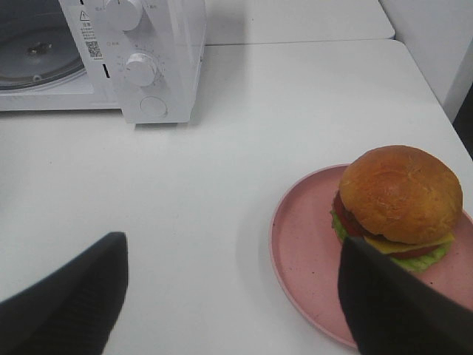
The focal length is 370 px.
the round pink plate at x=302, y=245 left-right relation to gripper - right
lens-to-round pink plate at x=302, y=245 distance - 15 in
